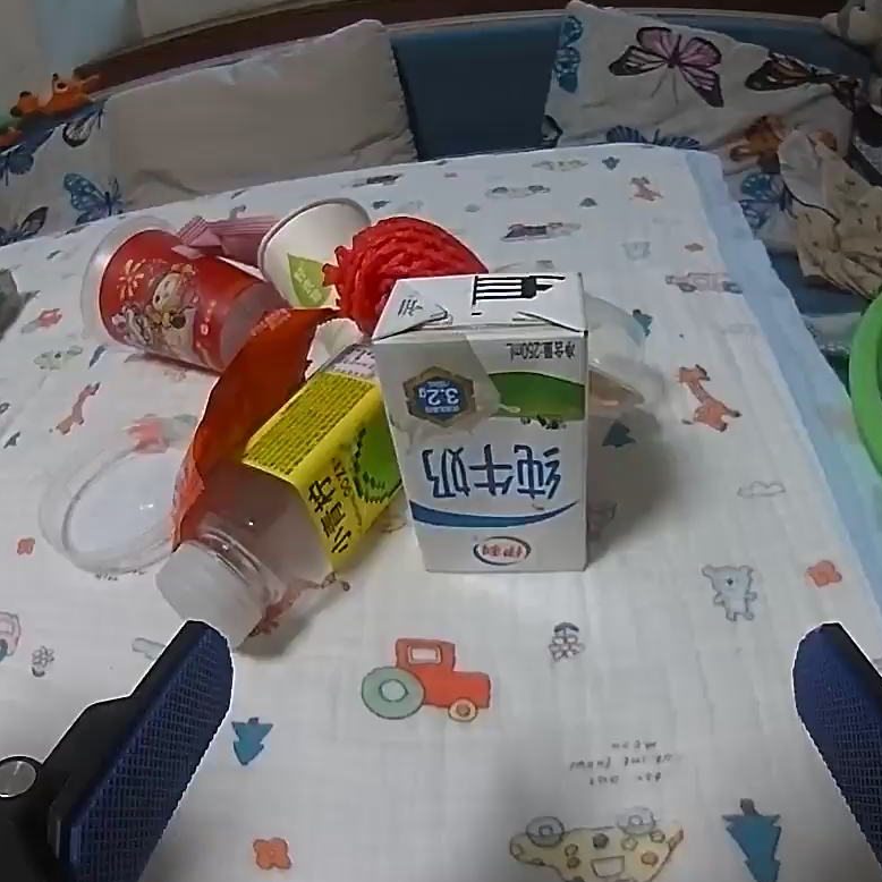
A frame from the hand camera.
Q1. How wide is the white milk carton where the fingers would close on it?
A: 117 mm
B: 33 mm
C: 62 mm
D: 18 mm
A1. C

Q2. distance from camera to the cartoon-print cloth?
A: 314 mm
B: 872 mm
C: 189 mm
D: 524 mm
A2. C

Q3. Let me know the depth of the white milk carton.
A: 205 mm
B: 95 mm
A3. A

